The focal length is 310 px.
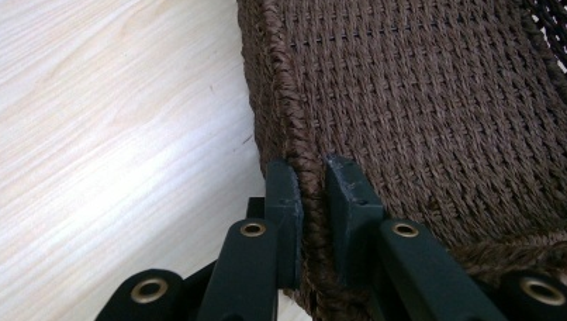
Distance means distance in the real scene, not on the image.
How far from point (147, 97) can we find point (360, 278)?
0.212 metres

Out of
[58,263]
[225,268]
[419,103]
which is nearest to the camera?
[225,268]

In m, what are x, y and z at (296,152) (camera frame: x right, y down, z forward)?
(0.004, -0.003, 0.109)

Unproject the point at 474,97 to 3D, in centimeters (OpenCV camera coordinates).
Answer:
(14.9, -4.9, 23.6)

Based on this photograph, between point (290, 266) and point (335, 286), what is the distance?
15 mm

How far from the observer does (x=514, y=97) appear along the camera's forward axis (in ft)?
0.780

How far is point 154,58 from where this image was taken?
0.243 meters

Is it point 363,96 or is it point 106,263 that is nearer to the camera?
point 106,263

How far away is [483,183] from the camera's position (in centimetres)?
21.3

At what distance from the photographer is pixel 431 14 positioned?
258 mm

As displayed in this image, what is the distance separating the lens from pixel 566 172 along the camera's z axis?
0.218 m

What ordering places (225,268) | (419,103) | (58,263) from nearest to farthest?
1. (225,268)
2. (58,263)
3. (419,103)

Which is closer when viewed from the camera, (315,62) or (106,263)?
(106,263)

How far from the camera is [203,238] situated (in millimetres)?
205

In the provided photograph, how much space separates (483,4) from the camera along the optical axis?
26.6cm

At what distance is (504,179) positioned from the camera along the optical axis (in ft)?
0.705

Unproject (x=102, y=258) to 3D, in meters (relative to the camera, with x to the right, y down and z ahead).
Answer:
(-0.119, 0.064, 0.198)

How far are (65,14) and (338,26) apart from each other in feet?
0.738

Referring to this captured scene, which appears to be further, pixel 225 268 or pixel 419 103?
pixel 419 103

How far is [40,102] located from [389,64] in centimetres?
26.7

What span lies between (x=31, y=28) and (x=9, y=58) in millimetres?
30

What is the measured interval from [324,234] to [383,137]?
0.471ft

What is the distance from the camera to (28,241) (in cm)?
19.9
